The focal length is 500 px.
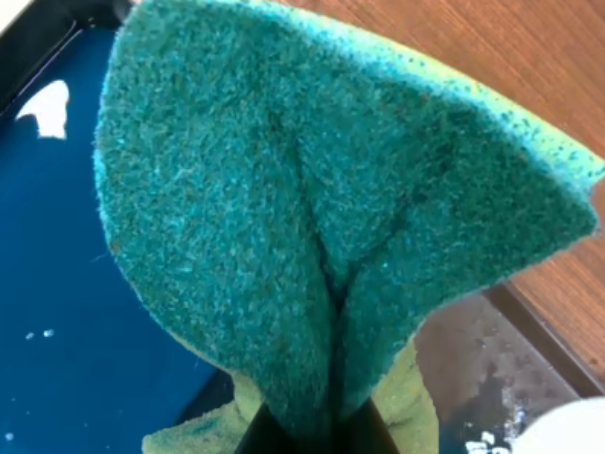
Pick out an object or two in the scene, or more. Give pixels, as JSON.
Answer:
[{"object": "folded green scouring sponge", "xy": [320, 220]}]

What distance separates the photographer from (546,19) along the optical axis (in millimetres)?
328

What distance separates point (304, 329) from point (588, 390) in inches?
13.65

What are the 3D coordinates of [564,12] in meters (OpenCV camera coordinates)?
(0.179, -0.147, 0.331)

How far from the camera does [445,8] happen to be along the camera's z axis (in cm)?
31.1

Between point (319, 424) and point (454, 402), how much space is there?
0.900ft

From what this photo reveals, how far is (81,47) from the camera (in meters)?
0.262

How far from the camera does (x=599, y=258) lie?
344 mm

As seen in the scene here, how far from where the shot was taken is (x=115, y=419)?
272 millimetres

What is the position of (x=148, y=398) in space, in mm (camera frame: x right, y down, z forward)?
(-85, 95, 276)

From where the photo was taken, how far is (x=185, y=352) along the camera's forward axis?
0.280 meters

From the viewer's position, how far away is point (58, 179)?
26.2 cm

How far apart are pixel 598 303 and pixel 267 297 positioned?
1.137 ft

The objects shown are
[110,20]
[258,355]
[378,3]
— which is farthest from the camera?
[378,3]

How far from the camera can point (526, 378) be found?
33.1 centimetres

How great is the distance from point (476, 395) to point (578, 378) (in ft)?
0.265

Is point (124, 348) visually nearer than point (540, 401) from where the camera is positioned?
Yes

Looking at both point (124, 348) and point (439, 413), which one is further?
point (439, 413)
